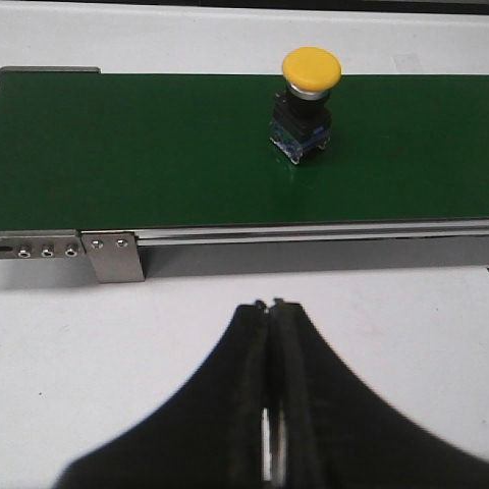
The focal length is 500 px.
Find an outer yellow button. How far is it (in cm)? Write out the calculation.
Location: (311, 68)
Opposite edges: (282, 69), (340, 69)
Apparent size = 340 - 282 = 58 px
Real size ≈ 3.7 cm
Depth = focal length · real size / apparent size = 500 · 3.7 / 58 = 31.9 cm
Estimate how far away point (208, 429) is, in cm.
6.8
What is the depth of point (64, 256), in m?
0.331
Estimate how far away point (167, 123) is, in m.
0.379
